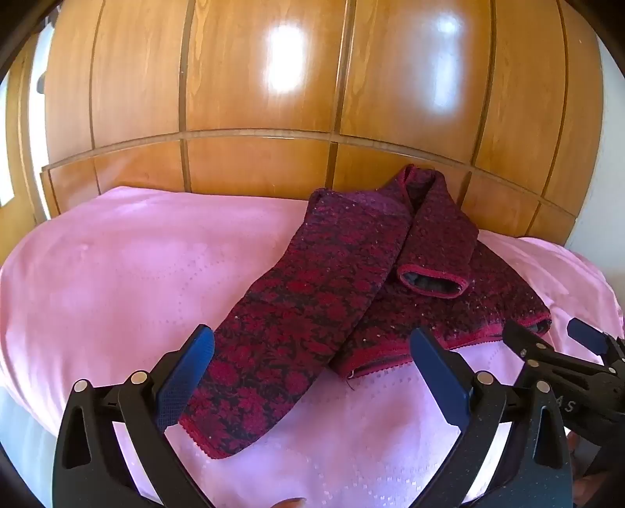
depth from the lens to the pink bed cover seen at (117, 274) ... 27.7 centimeters
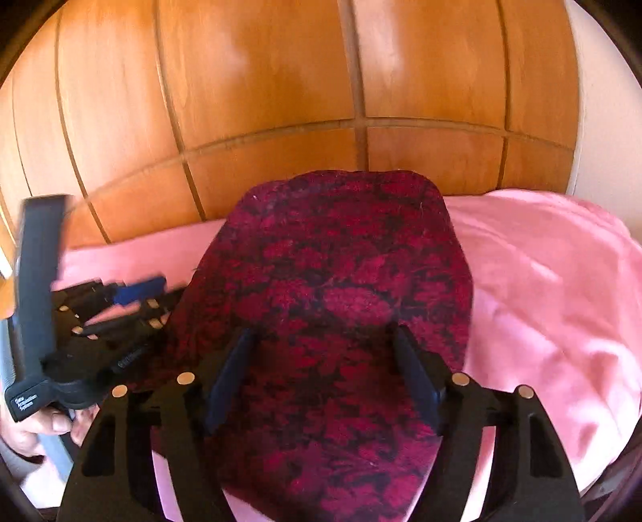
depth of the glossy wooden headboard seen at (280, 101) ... 40.7 centimeters
